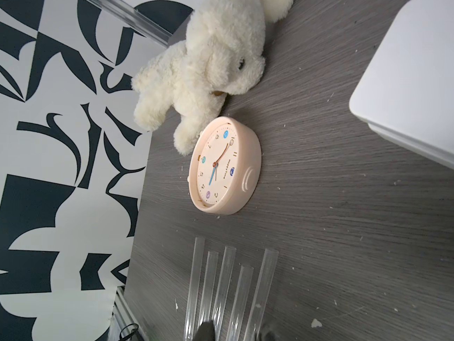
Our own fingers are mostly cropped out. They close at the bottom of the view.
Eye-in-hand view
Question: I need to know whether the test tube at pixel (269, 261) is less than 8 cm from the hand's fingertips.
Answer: No

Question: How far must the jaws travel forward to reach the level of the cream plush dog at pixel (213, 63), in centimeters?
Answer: Approximately 24.0 cm

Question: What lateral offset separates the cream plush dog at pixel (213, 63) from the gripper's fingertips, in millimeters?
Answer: 36 mm left

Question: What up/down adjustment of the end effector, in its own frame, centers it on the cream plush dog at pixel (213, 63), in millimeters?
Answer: 97 mm up

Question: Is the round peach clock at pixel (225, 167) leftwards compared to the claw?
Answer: Yes

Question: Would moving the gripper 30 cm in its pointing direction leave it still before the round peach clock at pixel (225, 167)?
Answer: No

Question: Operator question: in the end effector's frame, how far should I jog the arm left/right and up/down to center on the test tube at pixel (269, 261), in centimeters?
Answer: 2.8 cm right, 8.4 cm down

